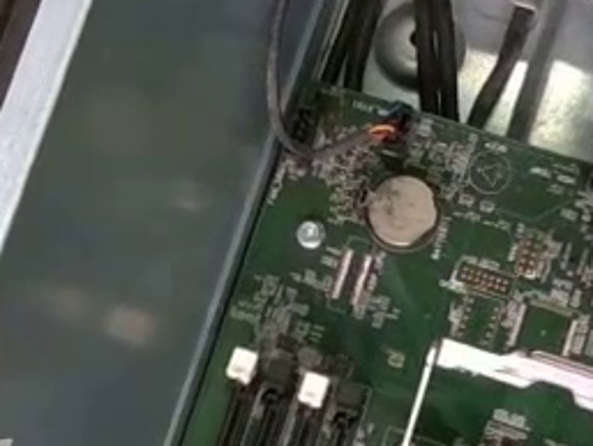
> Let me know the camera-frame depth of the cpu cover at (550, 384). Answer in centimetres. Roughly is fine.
25 centimetres
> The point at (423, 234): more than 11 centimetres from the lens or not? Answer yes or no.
yes
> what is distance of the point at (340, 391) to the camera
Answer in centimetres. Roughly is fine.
25 centimetres
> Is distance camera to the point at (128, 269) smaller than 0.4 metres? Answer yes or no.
yes
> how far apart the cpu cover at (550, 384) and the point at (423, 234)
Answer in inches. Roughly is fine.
2 inches
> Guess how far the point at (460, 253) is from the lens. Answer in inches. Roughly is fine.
10 inches
